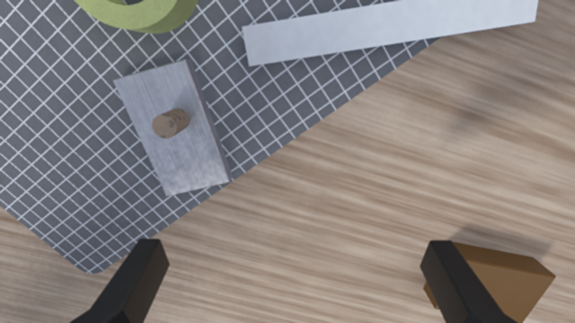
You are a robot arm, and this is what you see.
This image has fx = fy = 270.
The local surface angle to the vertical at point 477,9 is 90°.
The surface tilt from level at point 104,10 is 0°.
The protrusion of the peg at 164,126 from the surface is 0.015 m.
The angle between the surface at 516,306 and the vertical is 90°.
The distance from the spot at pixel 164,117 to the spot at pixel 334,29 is 0.081 m.
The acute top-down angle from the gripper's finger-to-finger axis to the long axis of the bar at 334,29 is 8°.
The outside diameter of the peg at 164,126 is 0.010 m.
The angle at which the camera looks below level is 69°.
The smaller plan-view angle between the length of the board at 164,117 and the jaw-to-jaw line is 76°.
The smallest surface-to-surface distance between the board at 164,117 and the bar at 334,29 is 0.026 m.
